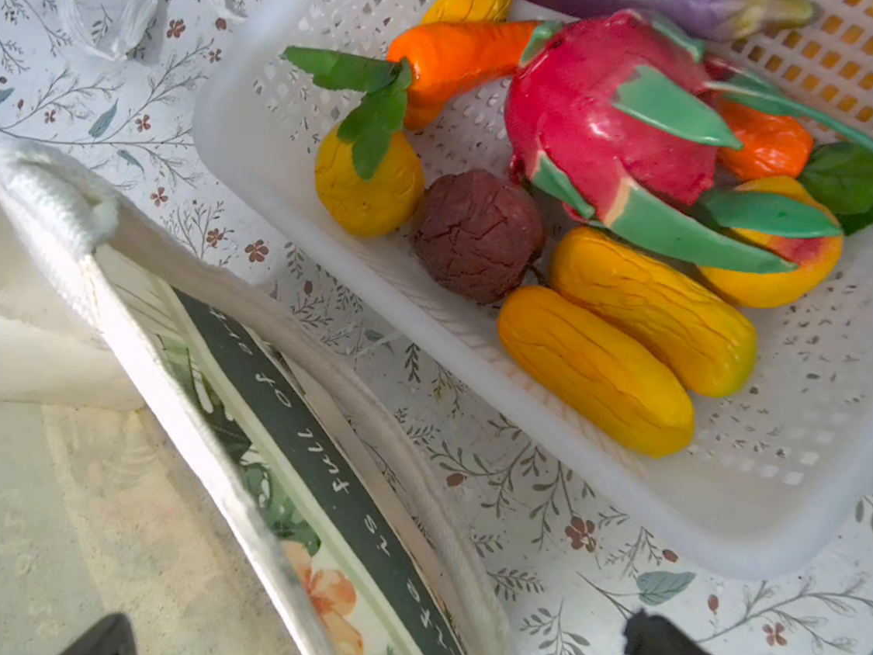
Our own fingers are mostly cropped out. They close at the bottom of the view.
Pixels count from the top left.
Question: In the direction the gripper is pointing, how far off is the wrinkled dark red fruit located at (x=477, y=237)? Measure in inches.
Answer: About 8.4 inches.

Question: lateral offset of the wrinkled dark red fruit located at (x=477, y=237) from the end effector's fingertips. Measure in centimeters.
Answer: Should be 5.2 centimeters to the right.

